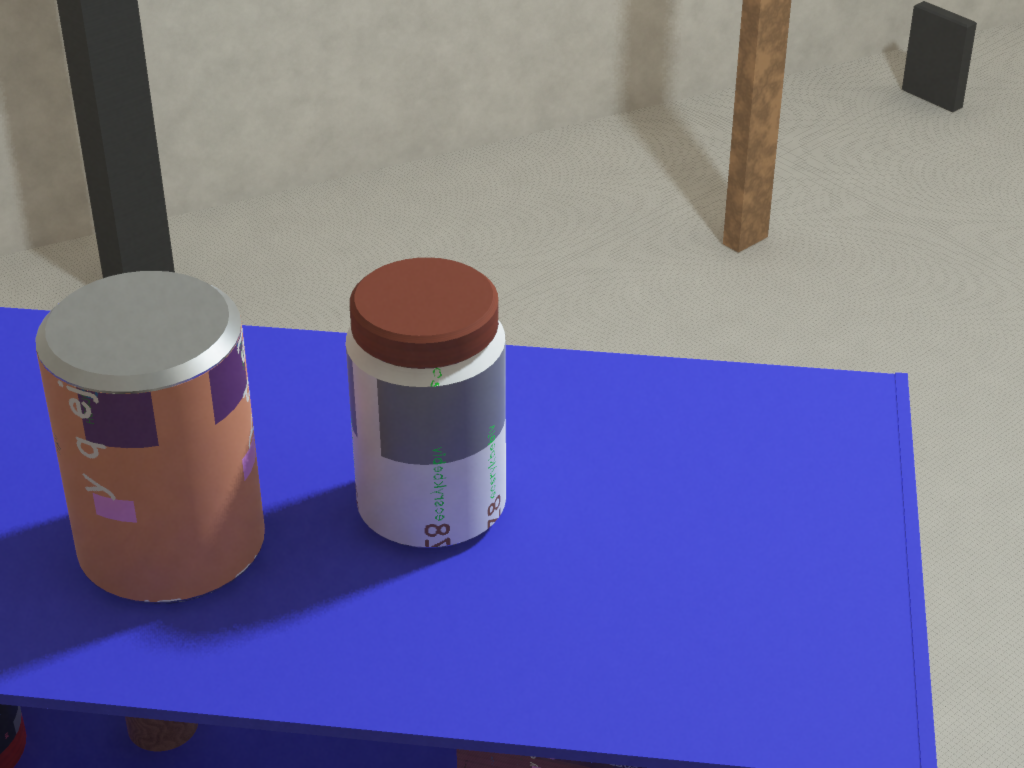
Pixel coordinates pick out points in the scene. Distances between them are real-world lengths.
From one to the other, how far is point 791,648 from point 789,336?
8.531 feet

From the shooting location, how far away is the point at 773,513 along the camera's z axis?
2.420 ft

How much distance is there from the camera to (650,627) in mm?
685

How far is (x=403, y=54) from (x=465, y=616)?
299.7 cm

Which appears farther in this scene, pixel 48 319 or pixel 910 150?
pixel 910 150

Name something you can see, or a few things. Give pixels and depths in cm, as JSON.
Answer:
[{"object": "can", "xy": [153, 434], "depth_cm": 64.2}]

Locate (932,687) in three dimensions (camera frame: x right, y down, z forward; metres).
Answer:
(0.596, 0.430, 2.560)

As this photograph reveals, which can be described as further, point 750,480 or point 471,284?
point 750,480

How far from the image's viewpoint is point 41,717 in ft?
2.88

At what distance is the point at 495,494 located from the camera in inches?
28.20

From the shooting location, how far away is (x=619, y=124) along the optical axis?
386.0 cm

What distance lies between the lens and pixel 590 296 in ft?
10.96

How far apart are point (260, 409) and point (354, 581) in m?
0.12

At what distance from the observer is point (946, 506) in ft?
9.42

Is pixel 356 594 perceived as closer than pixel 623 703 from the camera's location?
No

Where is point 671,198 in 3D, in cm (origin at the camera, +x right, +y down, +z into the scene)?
(32.0, -37.2, 361.8)

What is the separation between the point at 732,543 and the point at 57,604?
26.6 cm

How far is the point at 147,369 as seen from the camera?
63.2 cm
